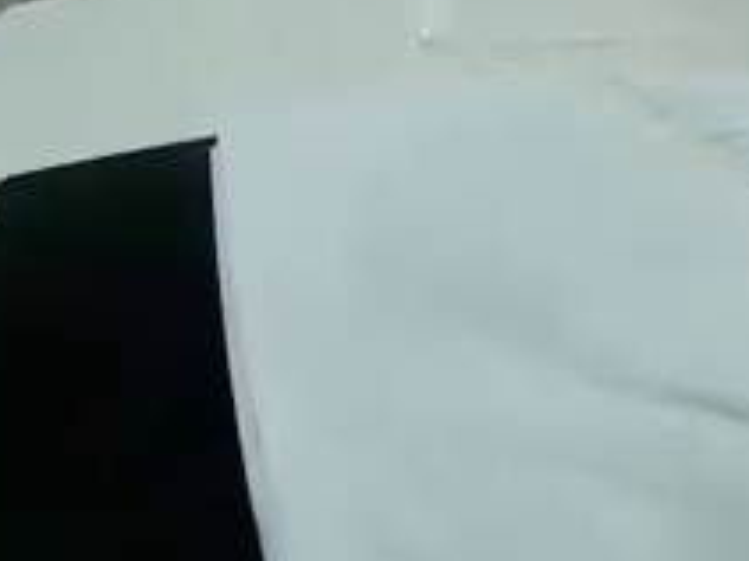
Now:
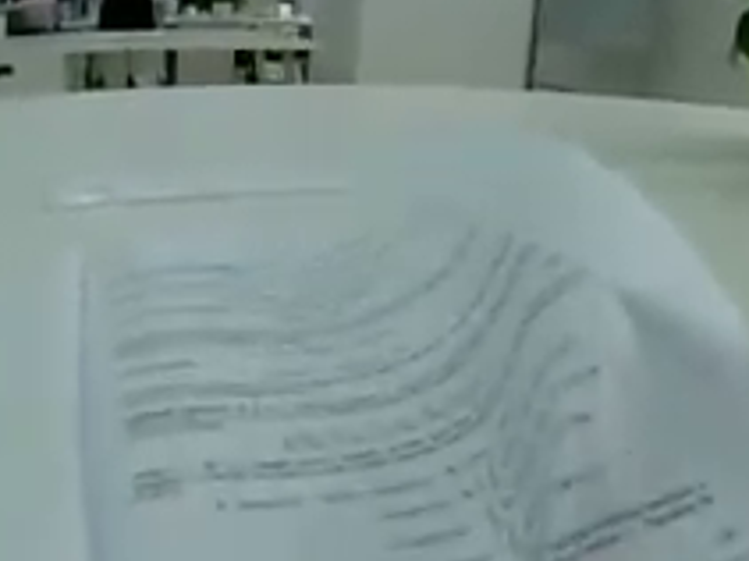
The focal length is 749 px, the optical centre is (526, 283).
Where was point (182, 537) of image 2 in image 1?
out of view
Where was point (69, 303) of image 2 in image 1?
[616, 114]
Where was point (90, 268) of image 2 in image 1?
[597, 91]
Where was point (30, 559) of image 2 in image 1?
out of view
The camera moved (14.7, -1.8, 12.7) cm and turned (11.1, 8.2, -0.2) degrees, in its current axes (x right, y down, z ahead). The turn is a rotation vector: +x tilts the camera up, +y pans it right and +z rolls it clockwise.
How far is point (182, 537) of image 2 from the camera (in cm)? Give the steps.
Match in image 1: out of view, so can't triangulate
Depth by eye ≈ 12.8 cm
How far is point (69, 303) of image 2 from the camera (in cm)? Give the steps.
Match in image 1: (616, 114)
Lens distortion: too large to triangulate
Depth by eye ≈ 21.9 cm
